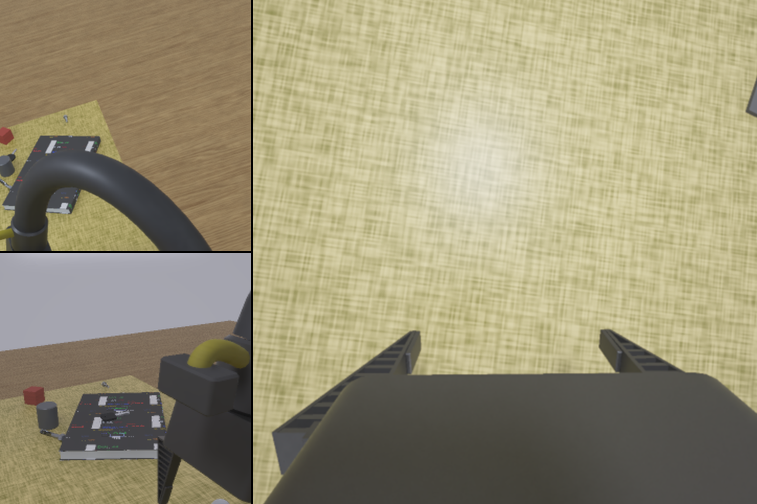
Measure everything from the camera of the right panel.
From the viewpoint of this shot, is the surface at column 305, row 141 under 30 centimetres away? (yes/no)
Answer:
yes
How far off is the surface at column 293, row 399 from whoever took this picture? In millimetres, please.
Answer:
164 millimetres
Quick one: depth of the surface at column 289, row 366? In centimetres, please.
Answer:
16.5 centimetres
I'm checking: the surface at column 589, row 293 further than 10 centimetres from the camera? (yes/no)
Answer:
yes
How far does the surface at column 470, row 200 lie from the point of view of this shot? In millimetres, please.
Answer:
189 millimetres
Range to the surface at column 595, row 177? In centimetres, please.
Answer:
20.3 centimetres
